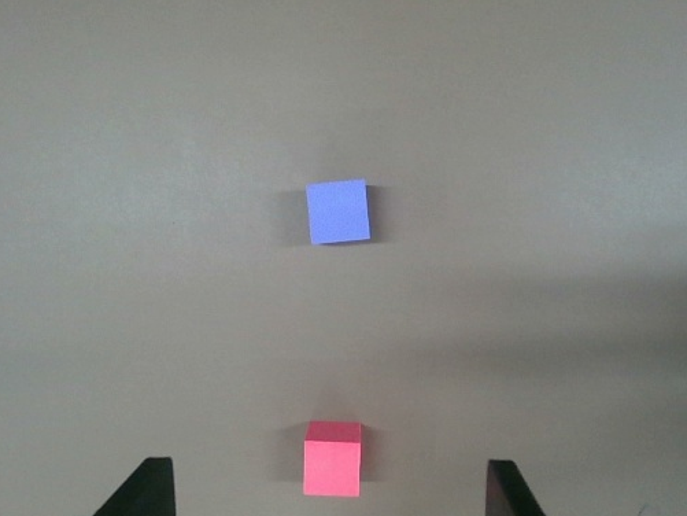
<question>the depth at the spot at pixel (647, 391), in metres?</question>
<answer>0.603m.</answer>
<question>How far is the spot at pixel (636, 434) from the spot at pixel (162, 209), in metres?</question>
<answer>0.613m.</answer>
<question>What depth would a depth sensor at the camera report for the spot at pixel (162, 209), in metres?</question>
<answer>0.607m.</answer>
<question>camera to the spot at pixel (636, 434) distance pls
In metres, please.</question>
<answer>0.607m.</answer>
